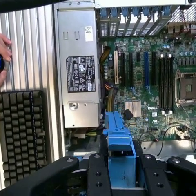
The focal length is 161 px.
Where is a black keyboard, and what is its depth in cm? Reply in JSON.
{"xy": [21, 130], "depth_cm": 44.0}
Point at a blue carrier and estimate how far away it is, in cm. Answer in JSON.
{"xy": [116, 135], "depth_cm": 12.9}
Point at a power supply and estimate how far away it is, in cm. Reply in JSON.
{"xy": [79, 69], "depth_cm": 28.8}
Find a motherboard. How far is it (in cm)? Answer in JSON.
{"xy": [159, 73], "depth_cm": 43.5}
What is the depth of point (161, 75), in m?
0.435
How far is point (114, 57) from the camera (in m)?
0.420
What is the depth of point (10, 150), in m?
0.442
